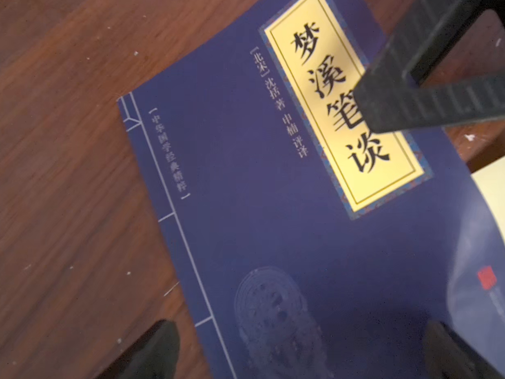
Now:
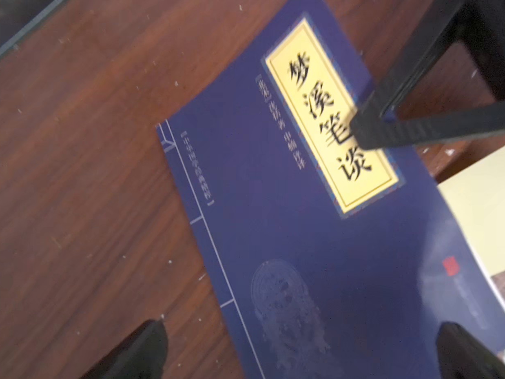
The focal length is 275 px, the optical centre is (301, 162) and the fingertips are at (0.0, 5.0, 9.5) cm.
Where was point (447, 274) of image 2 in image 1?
[482, 287]
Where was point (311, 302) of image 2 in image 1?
[311, 320]
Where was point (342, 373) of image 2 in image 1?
out of view
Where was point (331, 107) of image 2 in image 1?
[341, 84]
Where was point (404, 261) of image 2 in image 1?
[428, 271]
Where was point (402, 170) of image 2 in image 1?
[428, 160]
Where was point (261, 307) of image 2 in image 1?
[247, 326]
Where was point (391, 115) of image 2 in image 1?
[419, 77]
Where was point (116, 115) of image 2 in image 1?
[61, 92]
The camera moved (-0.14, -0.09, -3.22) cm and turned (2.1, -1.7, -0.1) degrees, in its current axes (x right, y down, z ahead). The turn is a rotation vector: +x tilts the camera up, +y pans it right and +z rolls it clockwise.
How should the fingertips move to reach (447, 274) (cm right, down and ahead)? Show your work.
Same point in image 1: (482, 287)
Lens distortion: small
Without the rotation = (482, 287) rotated by (-2.1, 1.7, 0.1) degrees = (497, 302)
Shift in x = 497 - 447 = 50 px
Pixels from centre = 497 - 301 = 196 px
Depth = (focal length * move right - pixels from centre * move ahead) / shift = (275 * (-0.14) - 196 * (-3.22)) / 50 = (-38.5 - (-631.12)) / 50 = 592.62 / 50 = 11.9 cm
Right of the camera: about 6.4 cm
Down from the camera: about 4.5 cm
Offset = (right, down, depth) - fingertips = (6.4, 4.5, 11.9) - (0.0, 5.0, 9.5) = (6.4, -0.5, 2.4) cm
Would the fingertips close on that exact spot? no
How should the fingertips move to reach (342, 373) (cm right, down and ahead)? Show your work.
Same point in image 1: out of view, so can't triangulate
Depth: about 13.6 cm
Right of the camera: about 2.0 cm
Down from the camera: about 9.8 cm
Offset = (right, down, depth) - fingertips = (2.0, 9.8, 13.6) - (0.0, 5.0, 9.5) = (2.0, 4.8, 4.1) cm
Would the fingertips close on that exact spot? no
